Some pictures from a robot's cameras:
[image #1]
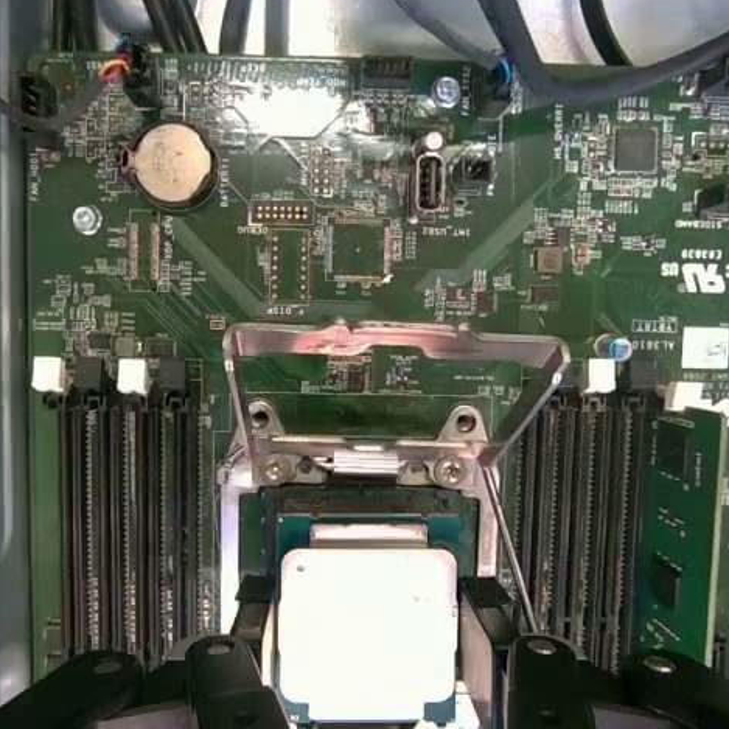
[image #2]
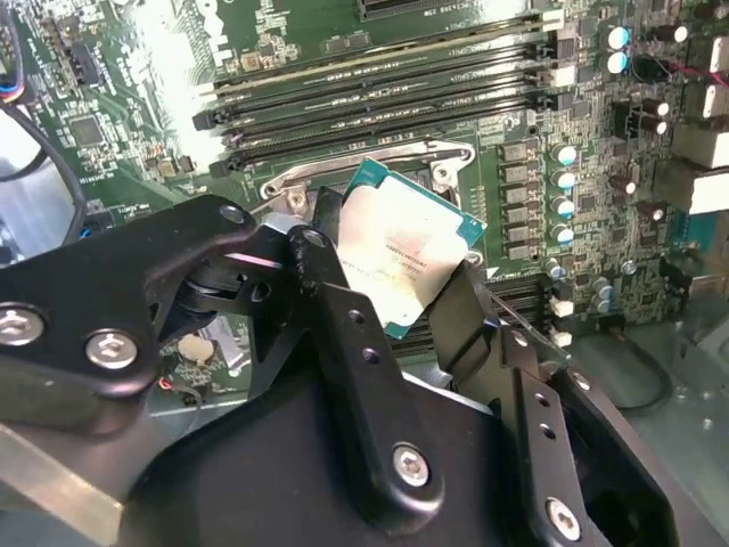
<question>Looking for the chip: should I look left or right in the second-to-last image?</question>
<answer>right</answer>
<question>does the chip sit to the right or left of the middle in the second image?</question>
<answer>left</answer>
